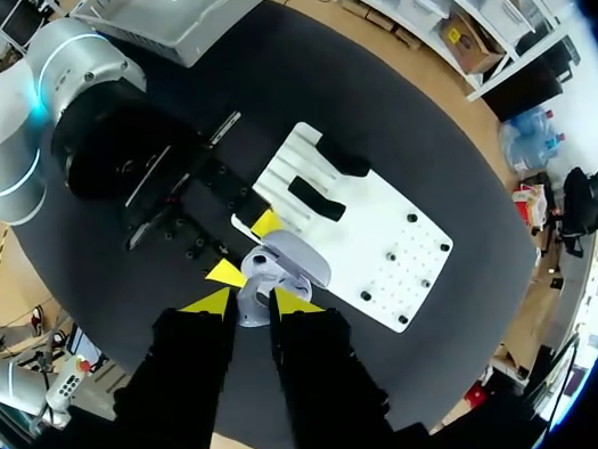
Between point [396, 170] and point [432, 66], how far is it in centimetres? Round it. Just the number.
Answer:
149
Point [281, 56] closer than 17 cm to the lens? (Y/N)
Answer:
N.
Determine whether point [185, 75] is positioned farther from the camera than point [125, 223]. (Y/N)
Answer:
Y.
Camera-to-point [127, 73] range in centimetres? Round it. Just the number.
Answer:
13
